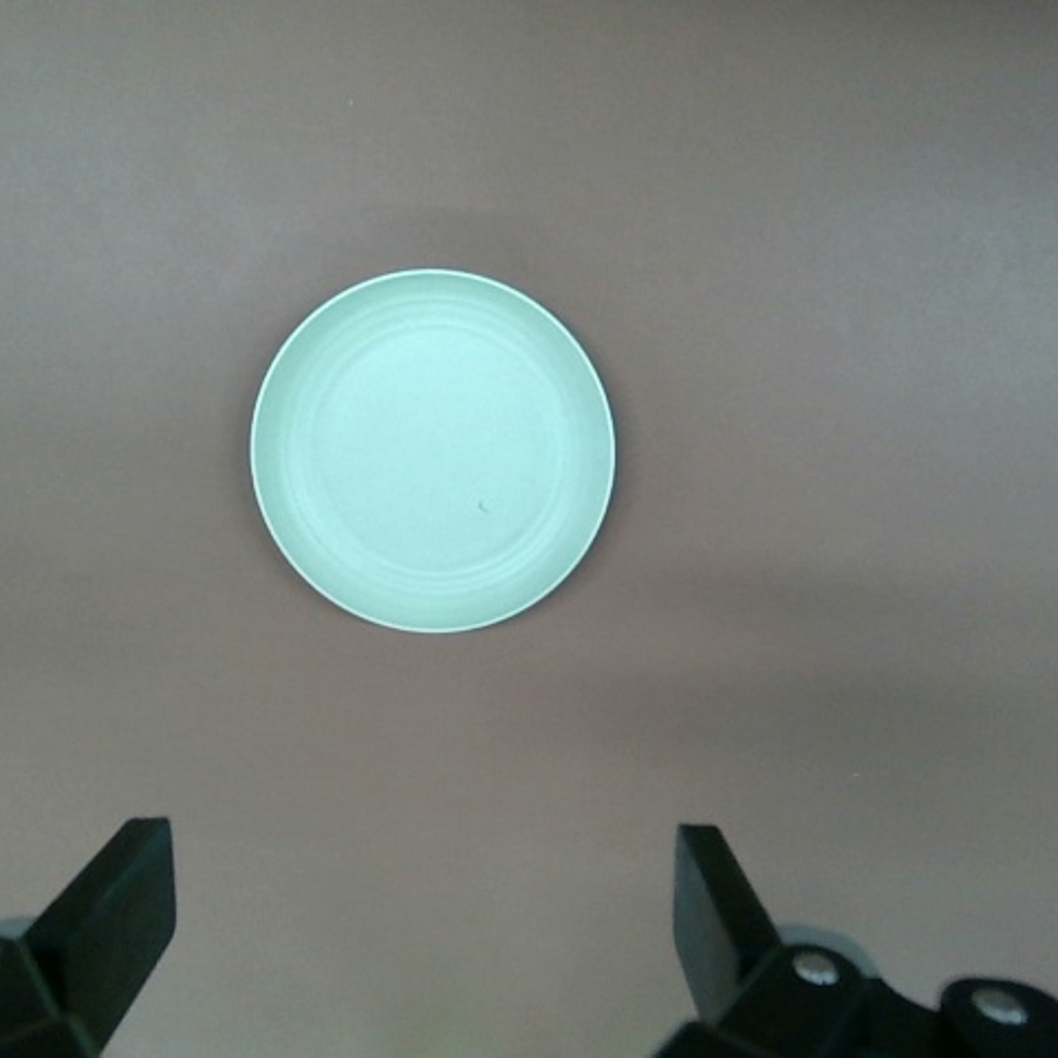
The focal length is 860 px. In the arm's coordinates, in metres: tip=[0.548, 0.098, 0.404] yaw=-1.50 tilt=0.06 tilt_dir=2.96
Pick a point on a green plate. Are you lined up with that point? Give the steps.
Green plate: at (435, 430)
Spot straight below the gripper: (474, 520)
Gap right in the picture ≈ -0.024 m
Gap up in the picture ≈ 0.058 m
Picture right, in the arm's axes = (cos(yaw), sin(yaw)) = (cos(-1.50), sin(-1.50)) = (0.071, -0.997)
Picture up, in the arm's axes = (-sin(yaw), cos(yaw)) = (0.997, 0.071)
Move = gap right × picture right + gap up × picture up = -0.024 × (0.071, -0.997) + 0.058 × (0.997, 0.071) = (0.056, 0.028) m
Target = tip + move = (0.548, 0.098) + (0.056, 0.028) = (0.604, 0.126) m
Length of the move = √(0.056² + 0.028²) = 0.063 m
Lined up (within 0.02 m)? 0.063 ≥ 0.02, so no
